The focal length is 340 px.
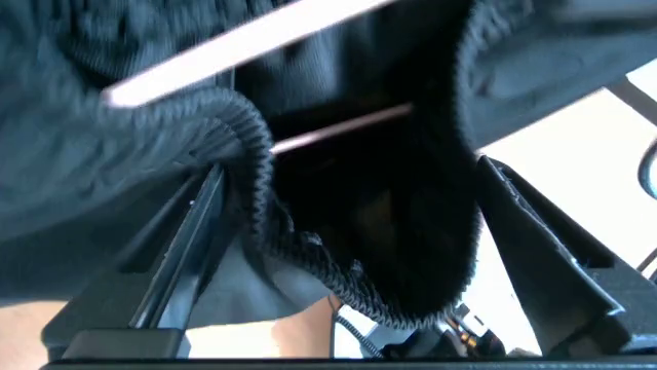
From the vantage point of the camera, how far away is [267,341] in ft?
3.660

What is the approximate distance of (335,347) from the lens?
2.889 feet
